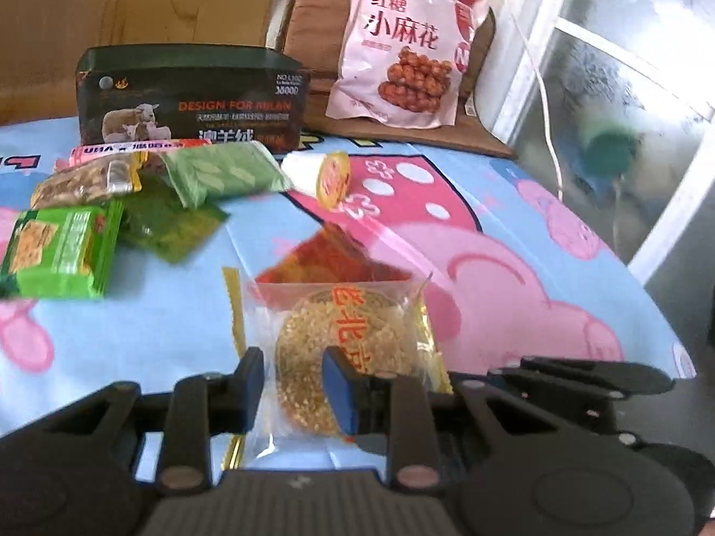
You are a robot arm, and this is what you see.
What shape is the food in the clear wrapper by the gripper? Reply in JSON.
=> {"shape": "round"}
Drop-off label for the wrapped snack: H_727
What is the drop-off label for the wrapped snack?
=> The drop-off label for the wrapped snack is H_727.
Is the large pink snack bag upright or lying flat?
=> Upright, leaning back
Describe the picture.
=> A black gripper is at a clear-wrapped snack on a blue and pink cartoon tablecloth, with other snack packets, a dark box and a pink bag behind it.
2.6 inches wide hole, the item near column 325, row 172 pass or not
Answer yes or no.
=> yes
